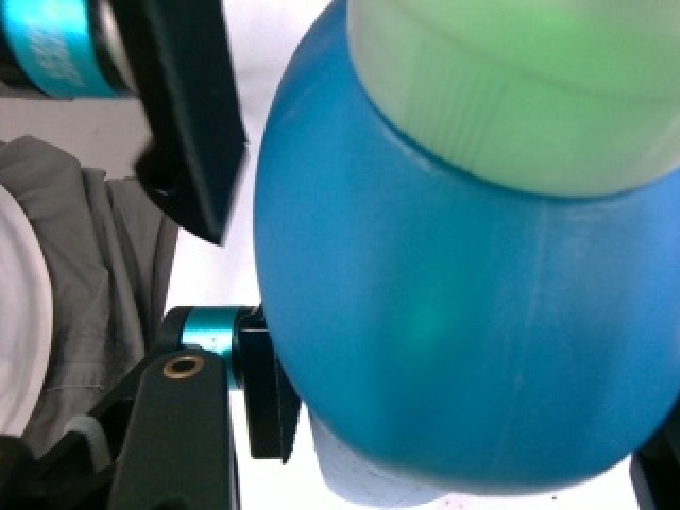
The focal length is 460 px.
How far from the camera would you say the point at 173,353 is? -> 7.8 centimetres.
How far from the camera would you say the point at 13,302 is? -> 30.7 centimetres.
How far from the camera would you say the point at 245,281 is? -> 32.6 centimetres.
